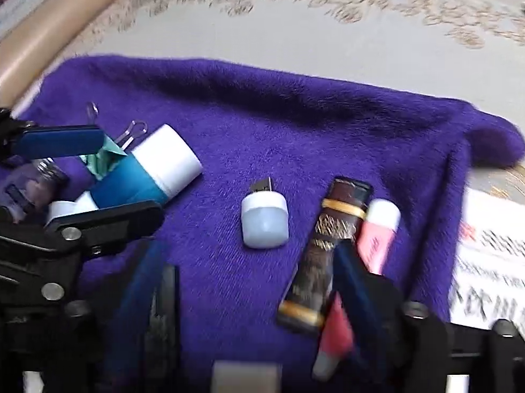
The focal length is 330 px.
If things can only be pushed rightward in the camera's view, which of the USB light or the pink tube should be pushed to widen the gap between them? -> the pink tube
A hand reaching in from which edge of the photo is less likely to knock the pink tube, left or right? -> left
